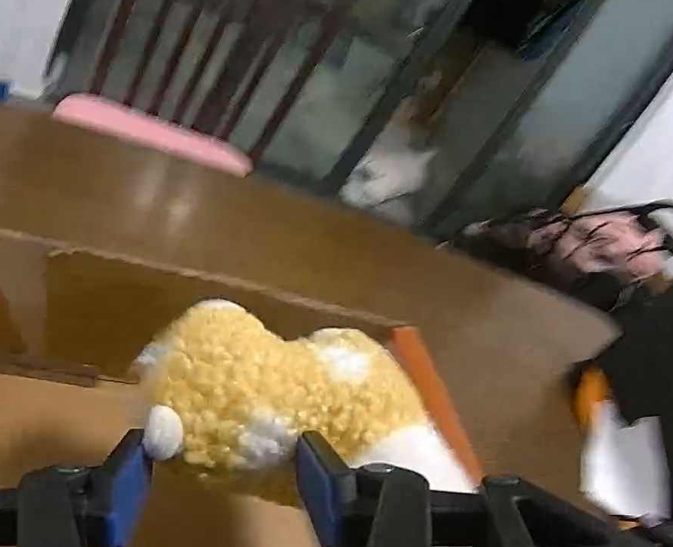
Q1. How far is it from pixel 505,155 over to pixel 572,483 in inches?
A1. approximately 85.9 inches

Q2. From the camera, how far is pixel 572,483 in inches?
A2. approximately 16.0 inches

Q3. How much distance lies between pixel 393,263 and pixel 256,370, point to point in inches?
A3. approximately 13.5 inches

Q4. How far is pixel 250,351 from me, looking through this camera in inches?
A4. approximately 5.8 inches

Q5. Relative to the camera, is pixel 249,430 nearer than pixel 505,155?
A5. yes

